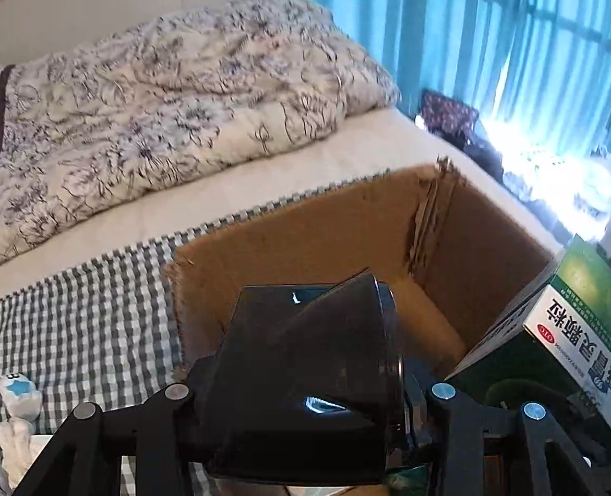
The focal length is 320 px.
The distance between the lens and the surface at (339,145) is 55 cm.
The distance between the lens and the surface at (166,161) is 46 cm.
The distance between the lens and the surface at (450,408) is 7 cm.
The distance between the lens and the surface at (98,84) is 58 cm.
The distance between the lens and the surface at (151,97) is 57 cm.
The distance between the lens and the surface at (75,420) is 6 cm.
